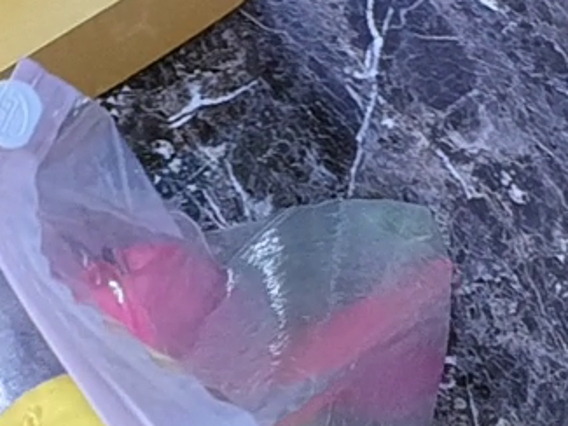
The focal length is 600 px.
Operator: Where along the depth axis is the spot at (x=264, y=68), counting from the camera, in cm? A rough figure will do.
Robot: 43
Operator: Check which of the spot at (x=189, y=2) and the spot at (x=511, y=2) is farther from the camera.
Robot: spot at (x=511, y=2)
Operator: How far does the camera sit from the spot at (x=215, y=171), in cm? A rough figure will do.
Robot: 41
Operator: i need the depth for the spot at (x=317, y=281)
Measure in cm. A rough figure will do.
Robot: 38
